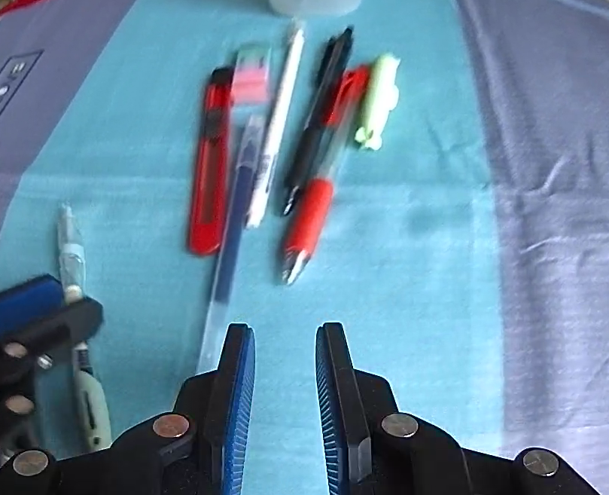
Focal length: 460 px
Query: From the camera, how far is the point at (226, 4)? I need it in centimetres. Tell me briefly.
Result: The point at (226, 4) sits about 30.2 centimeters away.
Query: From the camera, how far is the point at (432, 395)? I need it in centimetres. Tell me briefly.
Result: The point at (432, 395) sits about 16.1 centimeters away.
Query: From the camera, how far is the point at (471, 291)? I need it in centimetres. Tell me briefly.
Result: The point at (471, 291) sits about 17.9 centimeters away.
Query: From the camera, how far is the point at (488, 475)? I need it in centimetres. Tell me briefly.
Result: The point at (488, 475) sits about 7.0 centimeters away.
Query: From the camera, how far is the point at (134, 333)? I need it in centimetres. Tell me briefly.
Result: The point at (134, 333) sits about 18.3 centimeters away.
